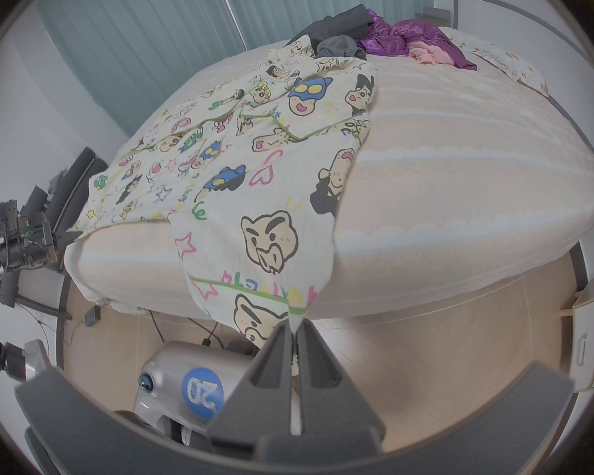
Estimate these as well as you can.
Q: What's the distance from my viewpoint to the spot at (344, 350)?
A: About 428 mm.
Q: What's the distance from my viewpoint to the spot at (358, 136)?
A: About 143 mm.
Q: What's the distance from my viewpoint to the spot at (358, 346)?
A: About 424 mm.
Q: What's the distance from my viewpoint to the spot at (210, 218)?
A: About 126 mm.
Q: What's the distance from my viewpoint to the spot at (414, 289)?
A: About 140 mm.
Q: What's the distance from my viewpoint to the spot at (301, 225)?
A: About 112 mm.
